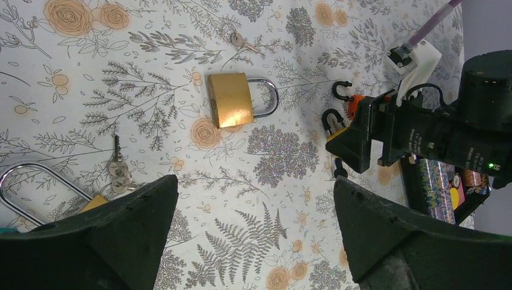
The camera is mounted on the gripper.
Input: Identify whether the brass padlock @ <232, 99> is left or right of the gripper in the image.
A. left B. right
Output: A
Input: How far ahead along the tool axis is the brass padlock @ <232, 99> from the TCP?
A. 174 mm B. 554 mm C. 311 mm D. 988 mm
Output: A
